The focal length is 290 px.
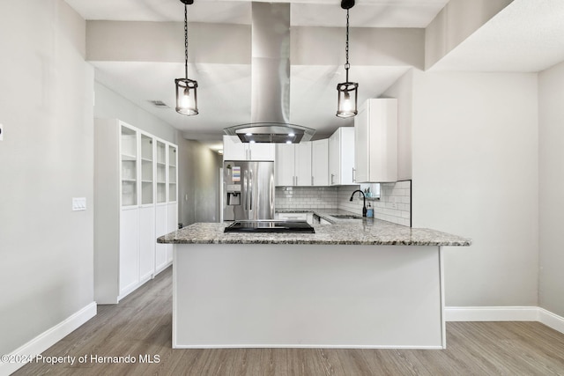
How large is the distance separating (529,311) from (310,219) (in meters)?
3.02

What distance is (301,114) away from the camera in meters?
4.43

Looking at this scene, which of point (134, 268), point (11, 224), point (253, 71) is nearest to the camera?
point (11, 224)

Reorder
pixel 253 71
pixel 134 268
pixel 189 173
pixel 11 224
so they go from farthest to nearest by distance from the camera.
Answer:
pixel 189 173 > pixel 134 268 > pixel 253 71 > pixel 11 224

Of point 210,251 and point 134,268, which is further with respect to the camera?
point 134,268

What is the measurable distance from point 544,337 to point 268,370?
228 cm

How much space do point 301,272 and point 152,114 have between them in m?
3.64

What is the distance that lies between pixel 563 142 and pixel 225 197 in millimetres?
4248

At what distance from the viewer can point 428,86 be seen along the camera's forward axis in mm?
2756

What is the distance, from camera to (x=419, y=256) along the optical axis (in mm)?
2168

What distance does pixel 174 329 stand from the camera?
2158mm

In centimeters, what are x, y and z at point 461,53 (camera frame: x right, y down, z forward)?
(147, -111, 240)

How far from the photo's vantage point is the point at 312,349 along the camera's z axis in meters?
2.17

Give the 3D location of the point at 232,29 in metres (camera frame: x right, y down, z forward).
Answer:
(-0.46, -1.48, 2.73)

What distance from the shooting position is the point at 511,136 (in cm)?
273

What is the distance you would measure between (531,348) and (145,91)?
14.4 ft

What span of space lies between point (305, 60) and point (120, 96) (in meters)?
2.41

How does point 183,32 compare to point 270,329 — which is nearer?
point 270,329

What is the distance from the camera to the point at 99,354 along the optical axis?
83.9 inches

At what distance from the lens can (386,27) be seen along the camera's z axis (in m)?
2.76

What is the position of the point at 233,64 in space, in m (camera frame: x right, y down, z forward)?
(-0.46, -1.16, 2.75)

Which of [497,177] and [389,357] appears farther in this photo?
[497,177]

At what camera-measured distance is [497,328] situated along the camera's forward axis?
2562mm
